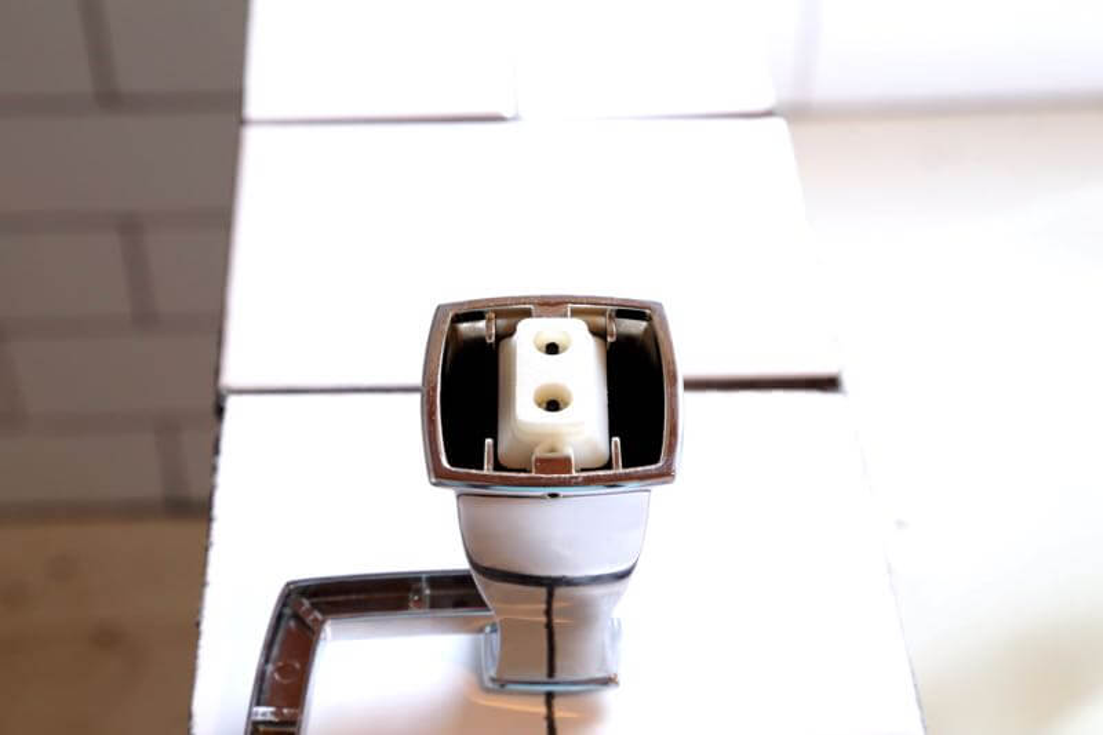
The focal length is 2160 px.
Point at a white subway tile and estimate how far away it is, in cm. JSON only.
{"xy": [516, 235], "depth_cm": 59.1}
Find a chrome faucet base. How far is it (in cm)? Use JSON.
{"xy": [545, 683], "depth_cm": 46.9}
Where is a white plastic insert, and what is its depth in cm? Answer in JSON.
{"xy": [552, 395], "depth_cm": 41.7}
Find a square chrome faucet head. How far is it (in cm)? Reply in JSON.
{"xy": [549, 396], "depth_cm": 41.7}
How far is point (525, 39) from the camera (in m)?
0.676
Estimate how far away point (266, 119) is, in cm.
63.6
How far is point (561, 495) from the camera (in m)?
0.412
